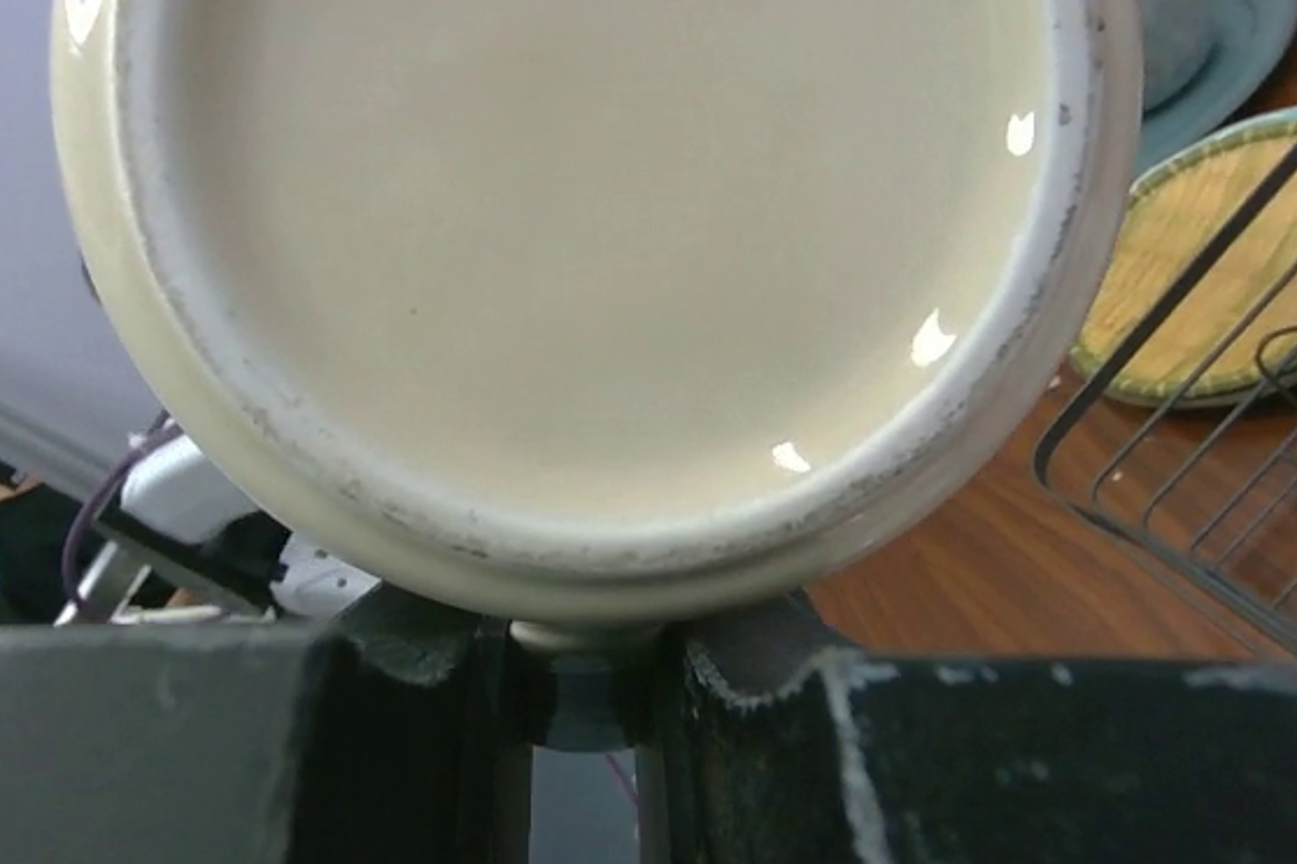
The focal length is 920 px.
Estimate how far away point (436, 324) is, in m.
0.078
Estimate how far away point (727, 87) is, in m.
0.078
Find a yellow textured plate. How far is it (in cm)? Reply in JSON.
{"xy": [1193, 192], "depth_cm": 53.7}
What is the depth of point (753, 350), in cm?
7.9
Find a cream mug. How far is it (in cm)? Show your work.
Pixel: (599, 182)
Edges: (71, 206), (1121, 206)
Span in pixels = 1121 - 71 = 1050 px
Physical span: about 9.0 cm
Depth = focal length * physical span / span in pixels = 920 * 9.0 / 1050 = 7.9 cm
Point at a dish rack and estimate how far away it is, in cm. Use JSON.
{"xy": [1209, 490], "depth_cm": 45.5}
